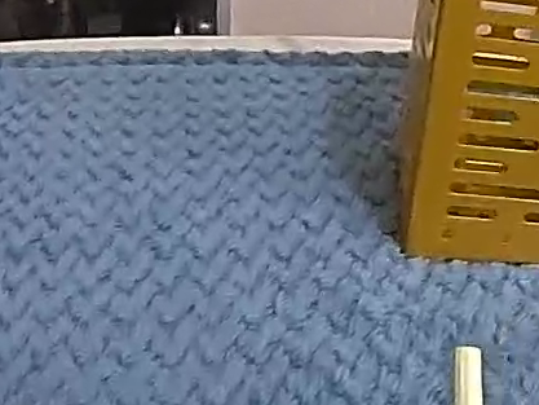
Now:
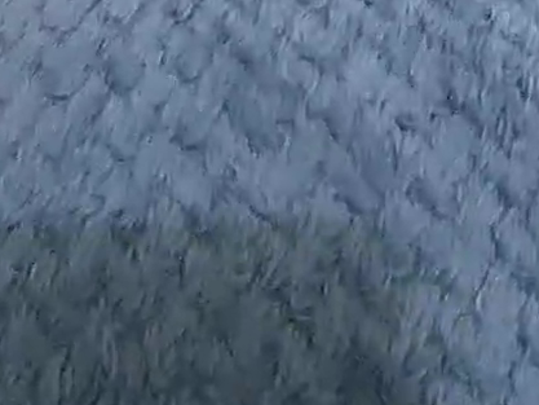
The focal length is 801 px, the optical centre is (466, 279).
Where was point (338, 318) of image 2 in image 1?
out of view
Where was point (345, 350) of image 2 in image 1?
out of view
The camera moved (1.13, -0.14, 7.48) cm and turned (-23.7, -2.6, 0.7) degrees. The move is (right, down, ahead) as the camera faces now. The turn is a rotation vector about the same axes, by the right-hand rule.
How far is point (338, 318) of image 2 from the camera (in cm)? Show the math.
Match in image 1: out of view, so can't triangulate
Depth by eye ~ 14.0 cm
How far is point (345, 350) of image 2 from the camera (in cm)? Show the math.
Match in image 1: out of view, so can't triangulate
Depth by eye ~ 13.7 cm
